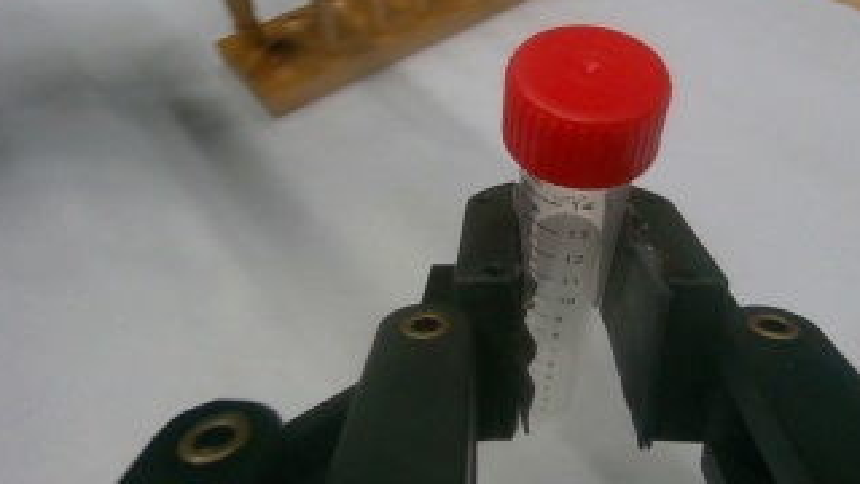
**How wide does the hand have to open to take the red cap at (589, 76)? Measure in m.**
About 0.018m

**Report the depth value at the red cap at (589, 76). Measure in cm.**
About 6.8cm

